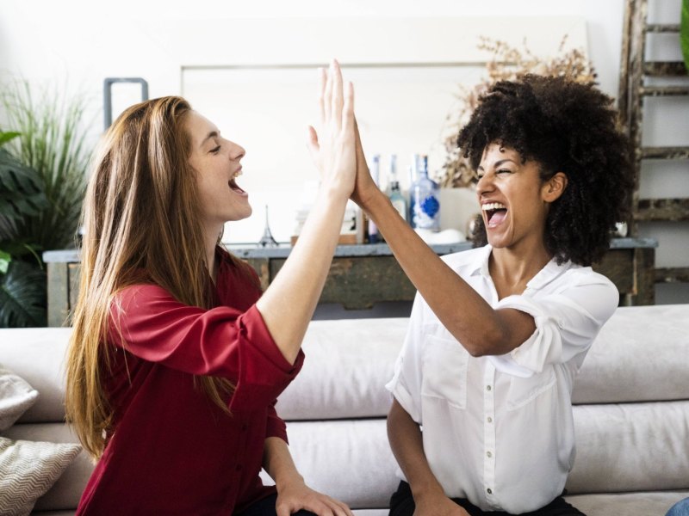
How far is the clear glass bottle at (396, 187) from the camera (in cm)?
312.1
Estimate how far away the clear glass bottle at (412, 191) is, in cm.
321.4
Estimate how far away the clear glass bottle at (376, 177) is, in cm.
311.3
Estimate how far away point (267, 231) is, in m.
3.11
